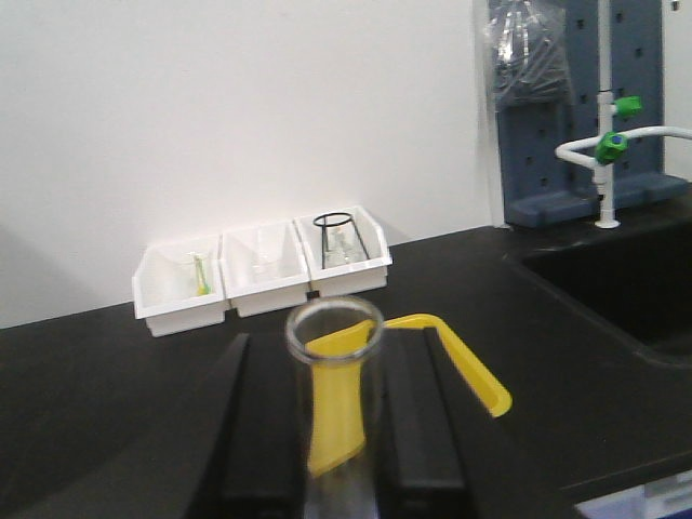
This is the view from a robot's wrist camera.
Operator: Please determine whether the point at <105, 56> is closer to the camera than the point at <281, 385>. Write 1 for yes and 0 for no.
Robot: 0
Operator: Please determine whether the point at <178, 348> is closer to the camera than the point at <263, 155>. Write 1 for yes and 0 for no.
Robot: 1
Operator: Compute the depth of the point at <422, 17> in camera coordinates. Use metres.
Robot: 1.110
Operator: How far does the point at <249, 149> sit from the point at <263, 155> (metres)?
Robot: 0.031
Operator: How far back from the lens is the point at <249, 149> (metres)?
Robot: 1.114
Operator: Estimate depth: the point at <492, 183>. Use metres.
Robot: 1.238
